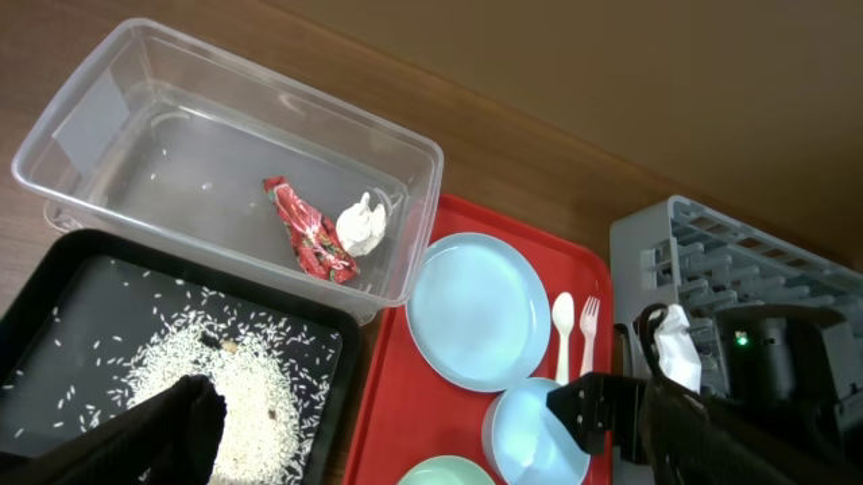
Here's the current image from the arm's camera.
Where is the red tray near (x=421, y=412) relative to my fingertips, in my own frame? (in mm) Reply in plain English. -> 12 mm to the left, 285 mm down and 259 mm forward from the fingertips.
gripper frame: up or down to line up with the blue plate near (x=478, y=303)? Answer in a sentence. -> In the tool frame, the vertical direction toward the blue plate near (x=478, y=303) is down.
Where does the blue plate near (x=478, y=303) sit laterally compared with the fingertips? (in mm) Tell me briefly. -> 53 mm to the right, roughly.
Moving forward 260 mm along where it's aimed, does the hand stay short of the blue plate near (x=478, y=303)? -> yes
